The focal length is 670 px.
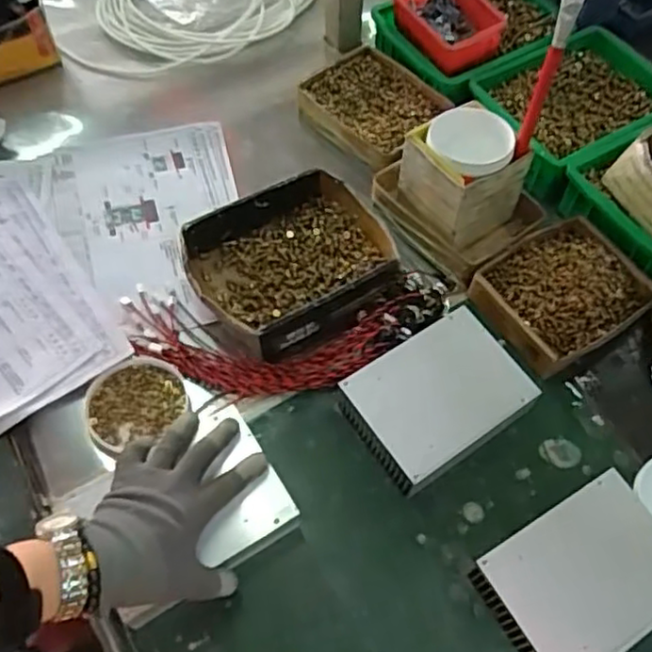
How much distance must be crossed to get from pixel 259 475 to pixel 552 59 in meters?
0.481

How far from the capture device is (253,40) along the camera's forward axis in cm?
99.2

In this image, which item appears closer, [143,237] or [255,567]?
[255,567]

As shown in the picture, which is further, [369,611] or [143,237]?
[143,237]

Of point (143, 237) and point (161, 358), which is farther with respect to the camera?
point (143, 237)

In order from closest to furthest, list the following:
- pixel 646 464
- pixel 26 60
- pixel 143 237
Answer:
pixel 646 464, pixel 143 237, pixel 26 60

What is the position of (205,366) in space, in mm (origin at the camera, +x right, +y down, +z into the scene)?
(-126, 43, 710)

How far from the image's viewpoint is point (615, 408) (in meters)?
0.686

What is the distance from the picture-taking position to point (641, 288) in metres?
0.721

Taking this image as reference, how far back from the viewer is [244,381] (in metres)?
0.696

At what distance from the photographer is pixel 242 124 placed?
36.09 inches

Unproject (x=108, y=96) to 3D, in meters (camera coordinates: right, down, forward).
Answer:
(-0.307, -0.326, 0.968)

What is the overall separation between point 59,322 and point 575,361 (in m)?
0.557

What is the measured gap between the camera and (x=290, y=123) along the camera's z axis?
90.6cm

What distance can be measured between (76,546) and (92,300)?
1.058ft

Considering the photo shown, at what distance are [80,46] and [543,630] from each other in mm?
995

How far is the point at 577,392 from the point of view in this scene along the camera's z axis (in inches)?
27.21

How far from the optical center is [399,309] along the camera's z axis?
70.6cm

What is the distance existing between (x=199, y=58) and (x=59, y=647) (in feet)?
2.796

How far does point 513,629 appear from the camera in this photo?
0.569 m

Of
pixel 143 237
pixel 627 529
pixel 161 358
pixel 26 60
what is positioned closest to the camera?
pixel 627 529

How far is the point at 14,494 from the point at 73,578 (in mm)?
222

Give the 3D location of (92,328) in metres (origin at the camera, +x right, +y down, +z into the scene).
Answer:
(-0.248, 0.003, 0.729)
